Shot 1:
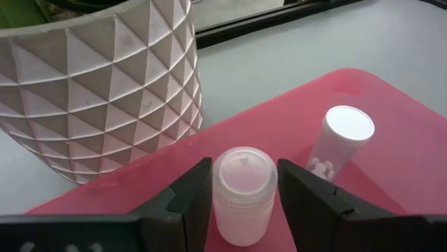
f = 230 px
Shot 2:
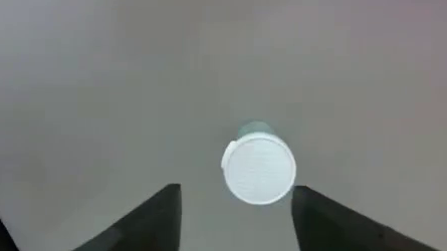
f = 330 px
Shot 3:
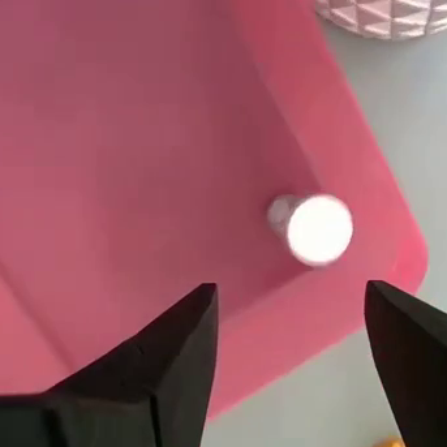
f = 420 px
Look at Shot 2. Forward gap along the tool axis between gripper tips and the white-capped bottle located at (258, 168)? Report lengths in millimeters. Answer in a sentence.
Depth-wise, along the approach, the white-capped bottle located at (258, 168) lies in front of the fingers by 19 millimeters.
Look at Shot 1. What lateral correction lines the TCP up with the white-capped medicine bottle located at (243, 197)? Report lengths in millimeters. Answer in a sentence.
Measured sideways from the fingers, the position of the white-capped medicine bottle located at (243, 197) is 2 millimeters left.
